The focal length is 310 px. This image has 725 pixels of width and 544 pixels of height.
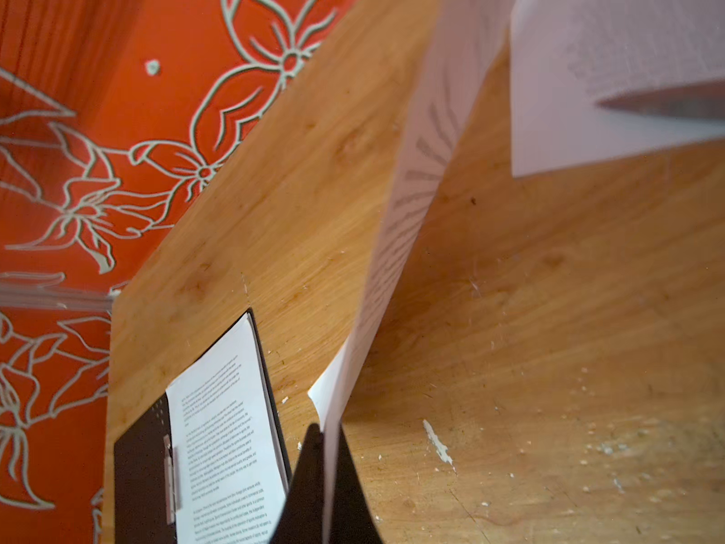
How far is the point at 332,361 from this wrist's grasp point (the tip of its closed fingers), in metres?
0.192

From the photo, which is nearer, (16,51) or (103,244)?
(16,51)

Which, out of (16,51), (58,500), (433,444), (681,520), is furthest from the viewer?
(58,500)

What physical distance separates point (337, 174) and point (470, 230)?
15.2cm

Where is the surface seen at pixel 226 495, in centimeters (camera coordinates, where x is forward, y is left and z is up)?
(33.9, 15.7, -24.0)

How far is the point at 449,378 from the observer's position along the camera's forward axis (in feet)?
0.734

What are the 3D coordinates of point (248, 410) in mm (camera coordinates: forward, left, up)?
(339, 133, -148)

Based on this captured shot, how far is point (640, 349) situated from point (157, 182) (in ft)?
2.037

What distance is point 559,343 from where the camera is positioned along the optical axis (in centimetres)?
19.3

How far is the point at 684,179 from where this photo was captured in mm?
175

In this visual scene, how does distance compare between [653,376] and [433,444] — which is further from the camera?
[433,444]

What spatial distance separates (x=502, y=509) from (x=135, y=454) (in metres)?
0.593

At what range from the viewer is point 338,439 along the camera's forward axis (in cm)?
8.4

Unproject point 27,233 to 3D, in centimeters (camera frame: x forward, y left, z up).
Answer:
(48.7, 61.8, 6.7)

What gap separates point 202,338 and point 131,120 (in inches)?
12.19

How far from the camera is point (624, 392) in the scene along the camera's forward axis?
0.576 feet

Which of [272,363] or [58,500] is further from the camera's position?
[58,500]

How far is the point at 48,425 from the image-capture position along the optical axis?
0.568 meters

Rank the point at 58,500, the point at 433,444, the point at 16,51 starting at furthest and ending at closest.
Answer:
the point at 58,500 > the point at 16,51 > the point at 433,444

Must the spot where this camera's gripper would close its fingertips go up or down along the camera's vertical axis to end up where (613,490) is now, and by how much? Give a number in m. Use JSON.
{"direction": "down", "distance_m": 0.054}

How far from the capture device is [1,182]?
393 millimetres

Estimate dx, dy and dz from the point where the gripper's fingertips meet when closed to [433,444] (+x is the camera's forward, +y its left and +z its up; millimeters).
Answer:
(128, -61, -64)

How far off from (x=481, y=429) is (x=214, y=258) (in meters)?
0.400

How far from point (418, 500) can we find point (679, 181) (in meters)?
0.234

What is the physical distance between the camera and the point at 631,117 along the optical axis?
0.190m

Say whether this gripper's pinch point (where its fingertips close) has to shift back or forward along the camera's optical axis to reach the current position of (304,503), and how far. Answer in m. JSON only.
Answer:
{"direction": "back", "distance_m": 0.031}

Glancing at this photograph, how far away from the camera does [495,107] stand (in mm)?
235
